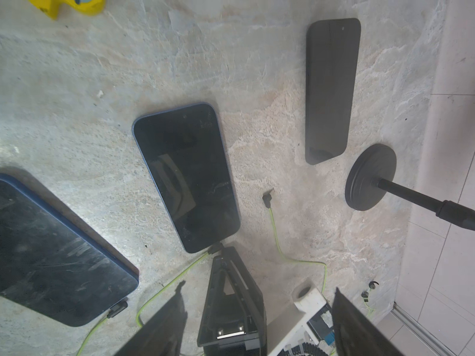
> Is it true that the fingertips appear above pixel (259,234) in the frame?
no
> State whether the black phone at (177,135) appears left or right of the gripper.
left
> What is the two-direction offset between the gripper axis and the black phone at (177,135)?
left: 74 millimeters, then up: 45 millimeters
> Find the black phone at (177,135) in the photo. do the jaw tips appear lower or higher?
lower
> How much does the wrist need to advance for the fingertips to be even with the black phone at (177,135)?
113 millimeters
